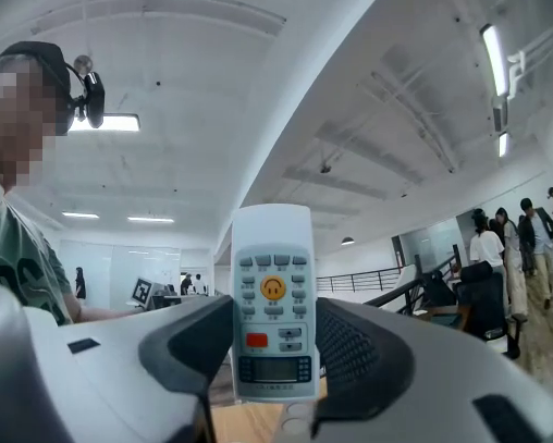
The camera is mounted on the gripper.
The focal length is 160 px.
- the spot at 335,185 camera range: 4.52 m
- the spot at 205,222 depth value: 5.21 m
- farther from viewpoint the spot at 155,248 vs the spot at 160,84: the spot at 155,248
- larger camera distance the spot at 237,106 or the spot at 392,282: the spot at 392,282
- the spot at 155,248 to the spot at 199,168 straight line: 3.03 m
